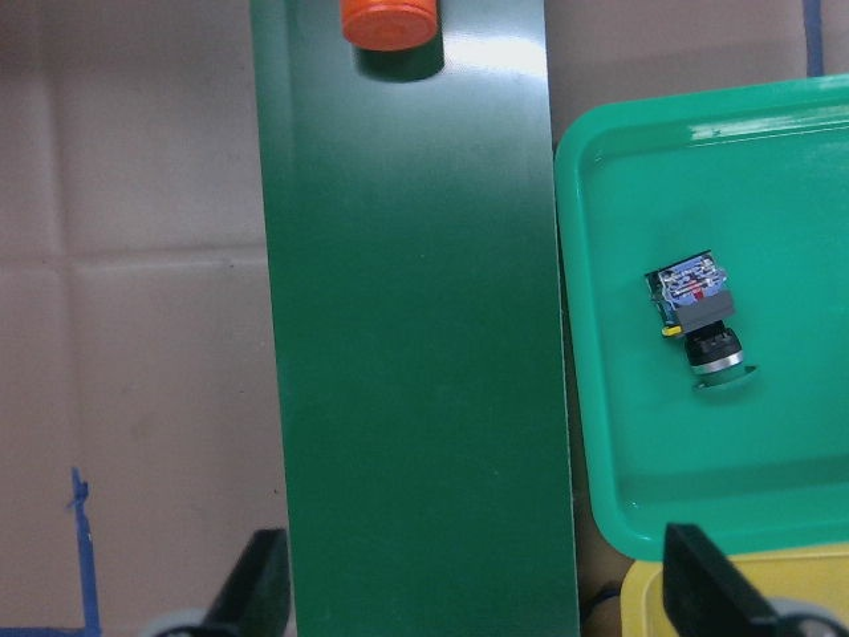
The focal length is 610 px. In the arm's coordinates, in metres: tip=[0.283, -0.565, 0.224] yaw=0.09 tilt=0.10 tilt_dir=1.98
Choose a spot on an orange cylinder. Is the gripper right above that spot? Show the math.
Orange cylinder: pixel (376, 25)
Where the gripper would land: (462, 434)
Offset right in the image ≈ -0.039 m
Offset up in the image ≈ 0.195 m
Image right, in the arm's axes = (cos(yaw), sin(yaw)) = (cos(0.09), sin(0.09)) = (0.996, 0.090)
Image up, in the arm's axes = (-sin(yaw), cos(yaw)) = (-0.090, 0.996)
Move = offset right · image right + offset up · image up = -0.039 · (0.996, 0.090) + 0.195 · (-0.090, 0.996) = (-0.056, 0.191) m
Target = tip + move = (0.283, -0.565) + (-0.056, 0.191) = (0.227, -0.374) m
Distance to move = √((-0.056)² + 0.191²) = 0.199 m
Lined up (within 0.02 m)? 0.199 ≥ 0.02, so no
